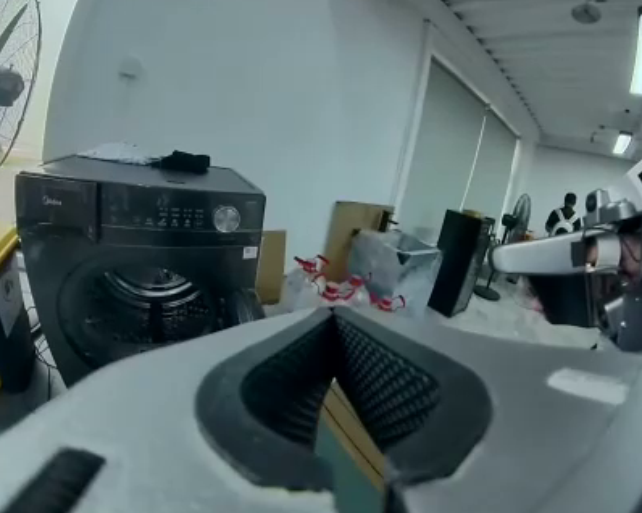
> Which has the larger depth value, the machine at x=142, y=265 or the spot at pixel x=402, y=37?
the spot at pixel x=402, y=37
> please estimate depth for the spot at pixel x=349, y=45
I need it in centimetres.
121.5 cm
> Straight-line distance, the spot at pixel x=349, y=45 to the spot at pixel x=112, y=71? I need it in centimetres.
142.7 cm
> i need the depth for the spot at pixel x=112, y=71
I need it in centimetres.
71.5 cm
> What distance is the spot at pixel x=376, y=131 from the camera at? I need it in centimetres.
163.9 cm
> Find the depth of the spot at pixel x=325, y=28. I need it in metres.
1.085 m
